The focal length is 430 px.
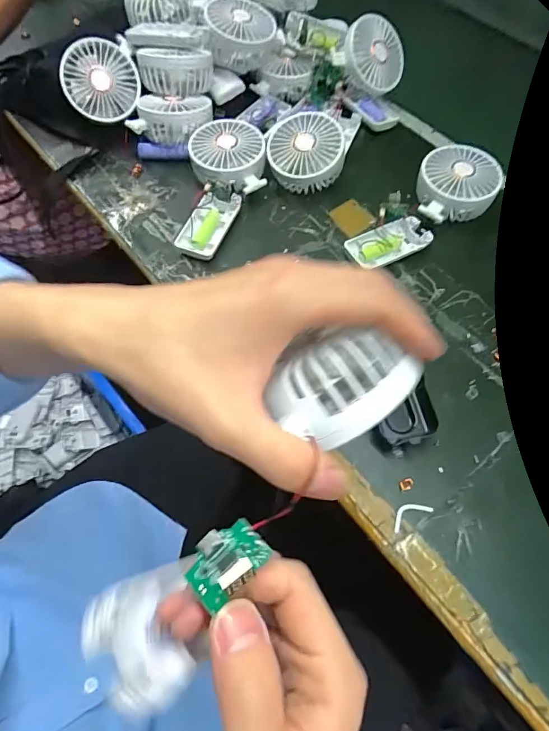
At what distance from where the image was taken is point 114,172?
0.526 metres

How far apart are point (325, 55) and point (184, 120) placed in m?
0.197

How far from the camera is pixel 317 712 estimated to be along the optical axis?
0.485ft

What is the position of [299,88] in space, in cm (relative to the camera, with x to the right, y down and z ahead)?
(3.3, -35.7, 55.0)

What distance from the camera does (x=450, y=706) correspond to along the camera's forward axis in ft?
2.443

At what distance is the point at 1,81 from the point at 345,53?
1.488 feet

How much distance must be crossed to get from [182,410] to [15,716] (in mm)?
302

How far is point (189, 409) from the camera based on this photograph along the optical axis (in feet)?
0.550

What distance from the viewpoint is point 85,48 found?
1.640 feet

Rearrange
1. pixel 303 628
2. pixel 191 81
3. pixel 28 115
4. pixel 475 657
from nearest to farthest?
1. pixel 303 628
2. pixel 475 657
3. pixel 191 81
4. pixel 28 115

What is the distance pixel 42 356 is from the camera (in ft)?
0.645

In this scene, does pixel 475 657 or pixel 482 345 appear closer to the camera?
pixel 475 657

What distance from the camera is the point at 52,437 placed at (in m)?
0.852

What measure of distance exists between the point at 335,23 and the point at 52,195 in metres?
0.418

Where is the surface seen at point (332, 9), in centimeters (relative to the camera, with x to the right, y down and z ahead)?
(7.4, -45.4, 54.5)

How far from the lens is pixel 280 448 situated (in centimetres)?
16.4

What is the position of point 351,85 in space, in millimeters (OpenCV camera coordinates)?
(95, -345, 527)

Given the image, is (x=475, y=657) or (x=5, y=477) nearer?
(x=475, y=657)

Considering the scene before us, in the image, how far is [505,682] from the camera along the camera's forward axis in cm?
29.9

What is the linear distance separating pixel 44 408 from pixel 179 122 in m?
0.624

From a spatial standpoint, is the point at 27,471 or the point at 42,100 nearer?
the point at 42,100

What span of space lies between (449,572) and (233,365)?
269mm

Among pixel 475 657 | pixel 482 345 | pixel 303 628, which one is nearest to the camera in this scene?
pixel 303 628
